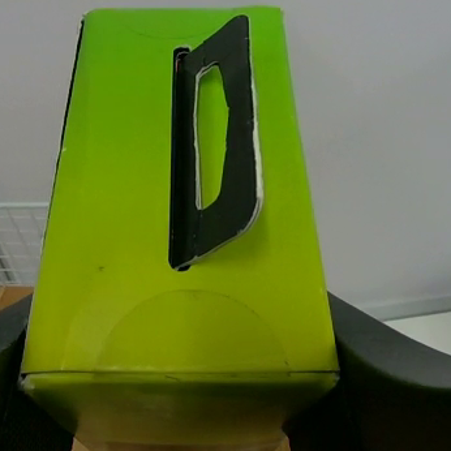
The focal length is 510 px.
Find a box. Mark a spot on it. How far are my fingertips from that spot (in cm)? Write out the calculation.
Where the fingertips would meet: pixel (177, 267), depth ≈ 14.9 cm
Box: pixel (180, 327), depth ≈ 8.2 cm
Ahead = object depth - fingertip depth = 8.2 - 14.9 = -6.7 cm
Right of the fingertips ≈ 0.1 cm
Down from the fingertips ≈ 0.2 cm
Total distance = √(ahead² + right² + down²) = √((-6.7)² + 0.1² + 0.2²) = 6.7 cm
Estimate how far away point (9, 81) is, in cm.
46.6
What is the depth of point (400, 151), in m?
0.584
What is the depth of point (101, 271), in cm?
8.8
